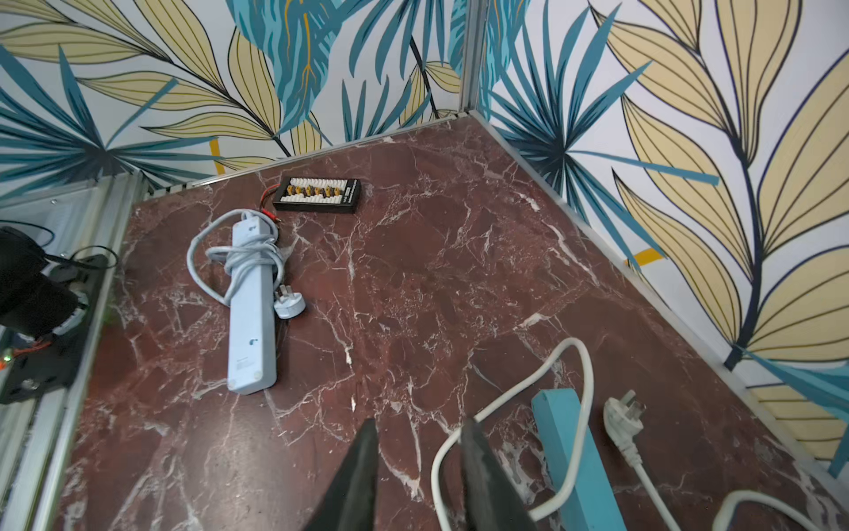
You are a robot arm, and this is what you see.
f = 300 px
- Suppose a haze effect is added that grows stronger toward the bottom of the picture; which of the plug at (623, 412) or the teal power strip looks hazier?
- The teal power strip
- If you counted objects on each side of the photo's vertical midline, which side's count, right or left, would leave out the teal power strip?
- Left
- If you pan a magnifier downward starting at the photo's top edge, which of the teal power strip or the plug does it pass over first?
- The plug
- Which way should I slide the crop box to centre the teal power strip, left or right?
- Right
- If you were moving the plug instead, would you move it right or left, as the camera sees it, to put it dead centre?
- Left
